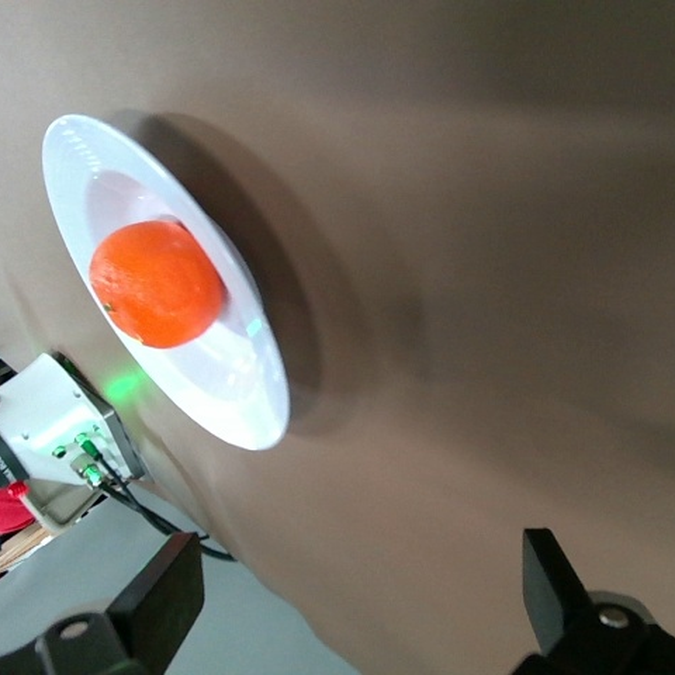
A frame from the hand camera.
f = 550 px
The end effector points straight at the orange after shifting 11.3 centimeters left and 7.6 centimeters up.
The side offset from the fingertips to the plate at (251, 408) works out to 7.9 centimeters left.
Ignoring sideways offset, the plate is ahead of the fingertips along the gripper's axis by 17.3 centimeters.
From the viewpoint of this photo, the orange is 28.1 centimeters away.
